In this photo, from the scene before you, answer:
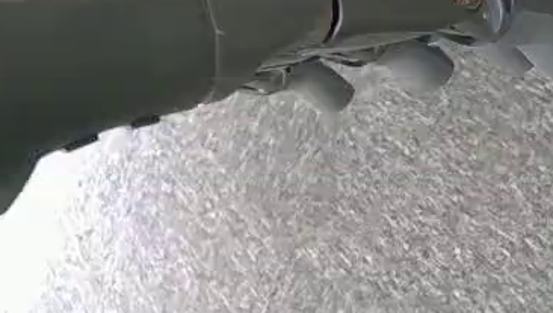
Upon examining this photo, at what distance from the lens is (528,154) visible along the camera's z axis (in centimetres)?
65.9

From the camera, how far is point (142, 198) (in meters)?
1.267

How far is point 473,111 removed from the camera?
0.722 m

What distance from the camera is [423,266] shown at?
745 millimetres

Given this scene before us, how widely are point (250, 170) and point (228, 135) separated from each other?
86mm

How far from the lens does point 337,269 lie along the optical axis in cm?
85.2

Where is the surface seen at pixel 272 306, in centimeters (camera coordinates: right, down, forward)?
(-0.5, 21.6, 94.1)

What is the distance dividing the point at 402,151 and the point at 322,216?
6.24 inches

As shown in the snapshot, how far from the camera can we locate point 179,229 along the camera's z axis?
1.157 metres

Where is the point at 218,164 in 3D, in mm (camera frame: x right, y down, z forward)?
(-89, 14, 1097)

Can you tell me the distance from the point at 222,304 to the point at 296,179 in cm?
24.4

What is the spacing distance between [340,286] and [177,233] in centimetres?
40.4

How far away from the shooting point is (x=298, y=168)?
3.099ft

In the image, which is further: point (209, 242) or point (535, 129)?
point (209, 242)

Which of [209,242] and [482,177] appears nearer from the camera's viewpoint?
[482,177]

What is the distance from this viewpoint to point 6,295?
169.9 cm

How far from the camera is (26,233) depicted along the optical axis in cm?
165.0

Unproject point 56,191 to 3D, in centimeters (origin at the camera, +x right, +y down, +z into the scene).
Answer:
(-47.3, 8.2, 155.4)

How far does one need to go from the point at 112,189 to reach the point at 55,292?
0.990 ft

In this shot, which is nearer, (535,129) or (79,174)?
(535,129)

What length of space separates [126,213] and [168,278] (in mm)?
203
